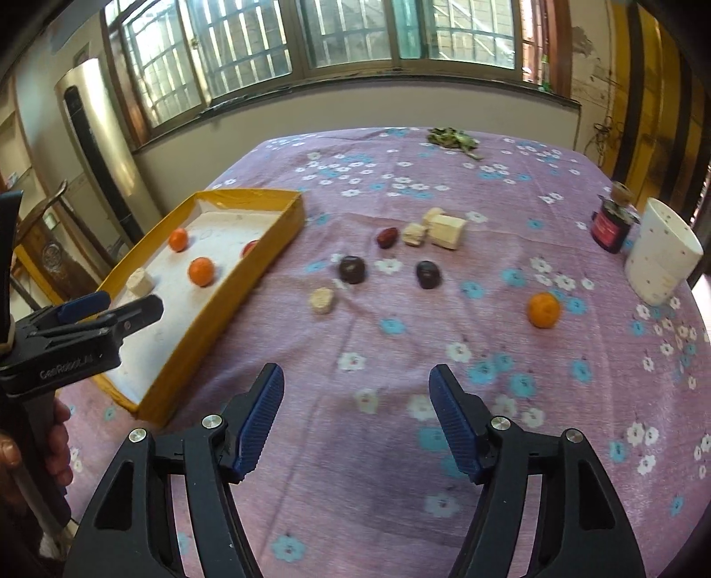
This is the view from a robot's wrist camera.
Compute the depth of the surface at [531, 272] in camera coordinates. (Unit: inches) About 9.4 in.
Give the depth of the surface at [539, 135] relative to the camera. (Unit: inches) About 36.0 in from the camera.
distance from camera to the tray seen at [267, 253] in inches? Close to 11.1 in.
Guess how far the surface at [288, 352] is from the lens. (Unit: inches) Estimated at 8.7 in.
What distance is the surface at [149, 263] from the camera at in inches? That's 13.2 in.
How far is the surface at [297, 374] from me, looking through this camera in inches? That's 8.2 in.
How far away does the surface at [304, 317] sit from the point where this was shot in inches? Depth: 9.7 in.
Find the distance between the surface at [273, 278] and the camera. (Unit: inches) Somewhere near 11.0 in.
